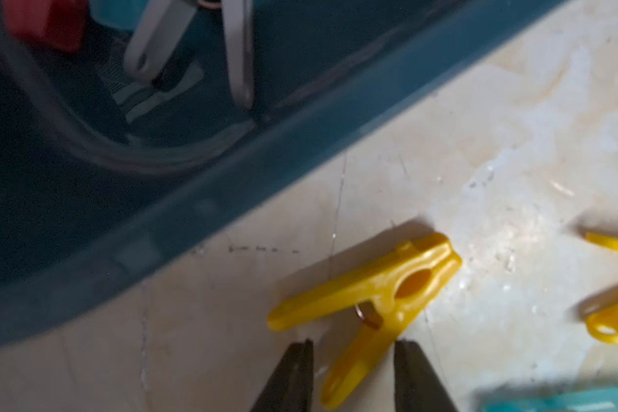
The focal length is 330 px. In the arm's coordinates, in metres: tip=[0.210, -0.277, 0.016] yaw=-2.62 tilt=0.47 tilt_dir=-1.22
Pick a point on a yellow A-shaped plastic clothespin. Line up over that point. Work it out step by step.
Yellow A-shaped plastic clothespin: at (379, 289)
Where the gripper would land: (351, 359)
Offset right in the picture ≈ 0.007 m
Offset up in the picture ≈ 0.019 m
Picture right, in the arm's axes = (cos(yaw), sin(yaw)) = (cos(-2.62), sin(-2.62)) = (-0.867, -0.498)
Picture up, in the arm's axes = (-sin(yaw), cos(yaw)) = (0.498, -0.867)
Move = offset right · picture right + offset up · picture up = 0.007 · (-0.867, -0.498) + 0.019 · (0.498, -0.867) = (0.003, -0.020) m
Target = tip + move = (0.210, -0.277) + (0.003, -0.020) = (0.213, -0.297) m
Distance to move = √(0.003² + (-0.020)²) = 0.02022 m
Lined up before moving (within 0.02 m)? 0.02022 ≥ 0.02, so no
